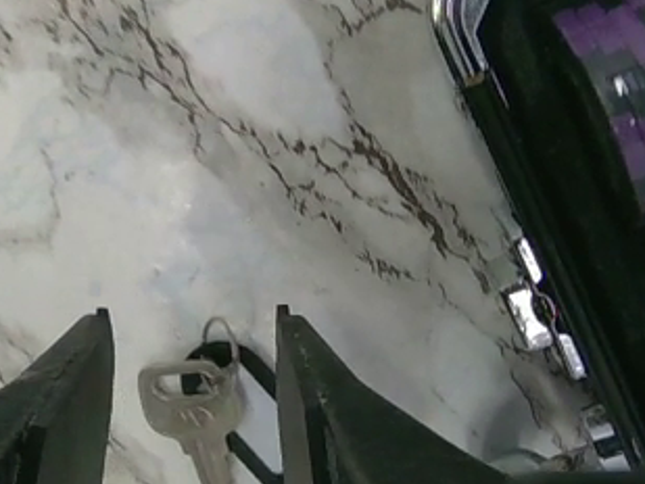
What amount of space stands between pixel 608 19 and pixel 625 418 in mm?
66

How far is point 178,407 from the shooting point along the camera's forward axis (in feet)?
0.641

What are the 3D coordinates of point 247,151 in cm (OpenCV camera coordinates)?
(-1.6, -2.0, 17.5)

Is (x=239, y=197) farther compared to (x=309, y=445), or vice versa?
(x=239, y=197)

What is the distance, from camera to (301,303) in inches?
7.31

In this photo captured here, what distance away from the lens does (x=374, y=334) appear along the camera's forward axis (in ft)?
0.613

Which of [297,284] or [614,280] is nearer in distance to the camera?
[614,280]

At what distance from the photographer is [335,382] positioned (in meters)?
0.110

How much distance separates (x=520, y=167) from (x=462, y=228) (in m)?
0.045

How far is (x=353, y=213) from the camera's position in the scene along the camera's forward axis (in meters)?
0.178

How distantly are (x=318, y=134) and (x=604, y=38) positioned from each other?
0.066 m

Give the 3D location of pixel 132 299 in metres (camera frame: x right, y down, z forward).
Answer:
(-0.045, 0.013, 0.189)

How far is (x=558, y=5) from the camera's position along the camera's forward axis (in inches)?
5.09

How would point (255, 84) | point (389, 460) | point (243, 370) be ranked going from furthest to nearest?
point (243, 370)
point (255, 84)
point (389, 460)

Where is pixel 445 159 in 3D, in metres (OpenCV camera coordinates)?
(0.025, -0.017, 0.173)

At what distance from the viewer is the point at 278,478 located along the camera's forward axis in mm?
200

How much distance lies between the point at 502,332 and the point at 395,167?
1.72 inches

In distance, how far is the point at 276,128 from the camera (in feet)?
0.569

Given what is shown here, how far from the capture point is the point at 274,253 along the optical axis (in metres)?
0.182

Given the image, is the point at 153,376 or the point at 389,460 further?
the point at 153,376

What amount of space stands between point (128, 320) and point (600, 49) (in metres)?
0.119

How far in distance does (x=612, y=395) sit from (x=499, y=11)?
0.218 feet

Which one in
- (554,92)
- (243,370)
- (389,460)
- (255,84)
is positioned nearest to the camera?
(389,460)
